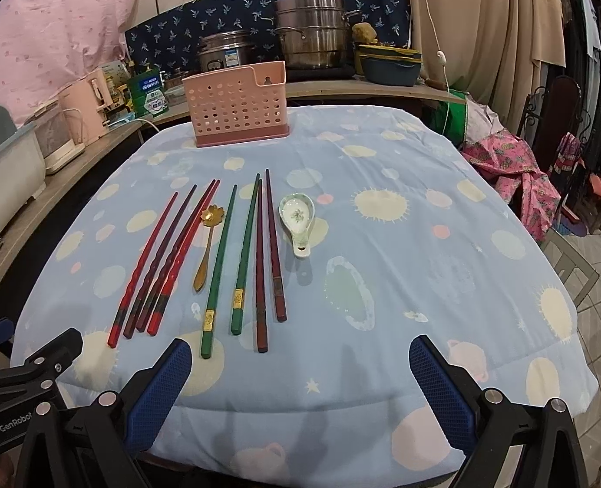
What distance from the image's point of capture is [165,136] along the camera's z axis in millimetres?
575

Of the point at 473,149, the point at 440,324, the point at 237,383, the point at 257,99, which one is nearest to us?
the point at 237,383

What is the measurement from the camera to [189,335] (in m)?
0.189

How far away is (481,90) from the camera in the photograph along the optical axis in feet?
3.213

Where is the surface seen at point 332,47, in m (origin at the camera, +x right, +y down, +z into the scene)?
(0.116, -0.730, 0.797)

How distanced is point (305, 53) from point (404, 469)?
108.8cm

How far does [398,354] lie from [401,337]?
0.048 feet

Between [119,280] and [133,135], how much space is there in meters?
0.709

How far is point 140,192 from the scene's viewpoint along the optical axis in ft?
1.221

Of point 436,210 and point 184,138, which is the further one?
point 184,138

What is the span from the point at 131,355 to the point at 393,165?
0.382 m

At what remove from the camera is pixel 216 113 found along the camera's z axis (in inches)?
17.34

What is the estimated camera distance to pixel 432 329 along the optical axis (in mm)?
179

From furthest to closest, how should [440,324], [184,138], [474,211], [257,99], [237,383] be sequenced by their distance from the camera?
[184,138], [257,99], [474,211], [440,324], [237,383]

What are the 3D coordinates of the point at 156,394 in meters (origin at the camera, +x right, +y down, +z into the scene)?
(-0.049, 0.050, 0.070)

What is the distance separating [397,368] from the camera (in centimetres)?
16.1

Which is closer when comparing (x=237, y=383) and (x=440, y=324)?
(x=237, y=383)

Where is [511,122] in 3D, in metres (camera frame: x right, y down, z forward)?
(1.000, -0.611, 0.895)

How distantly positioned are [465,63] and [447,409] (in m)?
1.481

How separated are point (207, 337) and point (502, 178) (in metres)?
0.971

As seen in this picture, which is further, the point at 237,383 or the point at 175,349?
the point at 237,383

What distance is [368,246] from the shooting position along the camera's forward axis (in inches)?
9.73

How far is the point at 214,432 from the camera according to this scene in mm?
138
